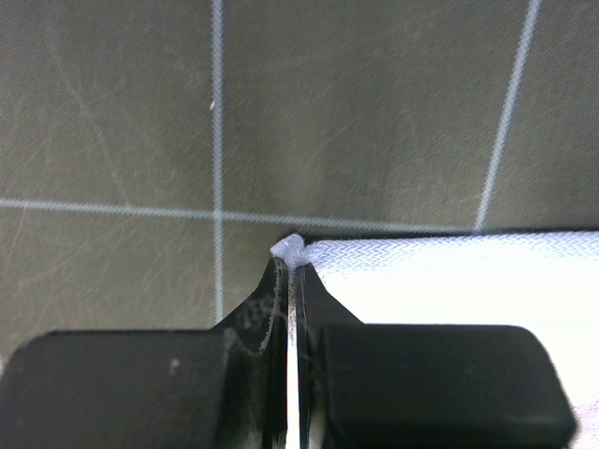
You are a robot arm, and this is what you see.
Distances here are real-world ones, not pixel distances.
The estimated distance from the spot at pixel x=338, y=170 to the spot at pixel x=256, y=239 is 4.3 cm.
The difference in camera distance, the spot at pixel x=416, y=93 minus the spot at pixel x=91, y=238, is -2.0 cm.
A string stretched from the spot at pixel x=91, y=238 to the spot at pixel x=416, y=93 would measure 13.8 cm.
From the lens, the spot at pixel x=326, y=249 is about 14.7 cm away.
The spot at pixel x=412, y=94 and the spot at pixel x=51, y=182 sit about 14.0 cm from each other.
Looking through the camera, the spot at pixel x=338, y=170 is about 13.9 cm away.
